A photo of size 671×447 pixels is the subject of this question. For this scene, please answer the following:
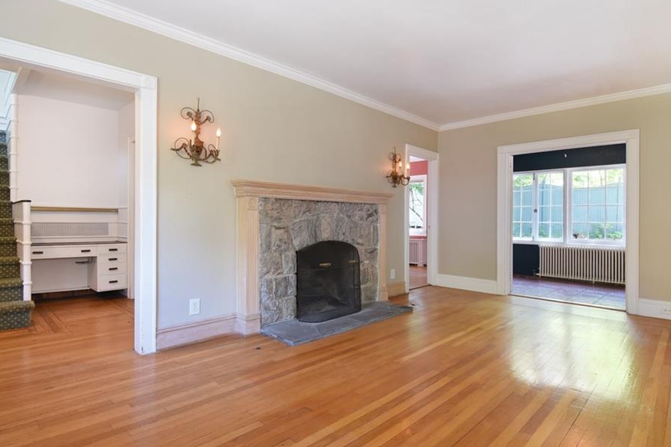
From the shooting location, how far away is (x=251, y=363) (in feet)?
8.73

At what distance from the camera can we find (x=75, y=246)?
14.6 feet

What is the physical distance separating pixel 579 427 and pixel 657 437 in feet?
1.11

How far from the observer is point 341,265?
4.18 meters

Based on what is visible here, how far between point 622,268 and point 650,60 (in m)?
3.99

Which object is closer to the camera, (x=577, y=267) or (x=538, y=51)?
(x=538, y=51)

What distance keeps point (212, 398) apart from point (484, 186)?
4.82 metres

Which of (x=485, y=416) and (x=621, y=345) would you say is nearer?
(x=485, y=416)

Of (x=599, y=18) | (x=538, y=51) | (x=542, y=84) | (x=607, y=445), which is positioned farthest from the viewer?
(x=542, y=84)

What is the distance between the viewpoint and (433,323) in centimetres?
384

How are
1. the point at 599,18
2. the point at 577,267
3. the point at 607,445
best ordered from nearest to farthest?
the point at 607,445 < the point at 599,18 < the point at 577,267

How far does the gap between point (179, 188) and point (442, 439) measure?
2.53 meters

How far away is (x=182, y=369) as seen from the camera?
2513 mm

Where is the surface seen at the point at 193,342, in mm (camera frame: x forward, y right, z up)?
(3018, -1196, -1003)

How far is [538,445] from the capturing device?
5.88ft

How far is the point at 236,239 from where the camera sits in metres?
3.35

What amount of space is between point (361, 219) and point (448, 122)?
2536 millimetres

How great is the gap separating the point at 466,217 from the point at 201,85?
431 cm

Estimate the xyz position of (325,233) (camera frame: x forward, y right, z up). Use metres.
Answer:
(3.99, -0.11, -0.11)

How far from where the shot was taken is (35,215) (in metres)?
4.50

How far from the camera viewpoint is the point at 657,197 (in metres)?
4.33

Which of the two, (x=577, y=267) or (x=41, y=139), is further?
(x=577, y=267)

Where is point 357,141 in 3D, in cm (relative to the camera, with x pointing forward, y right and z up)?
(461, 26, 103)
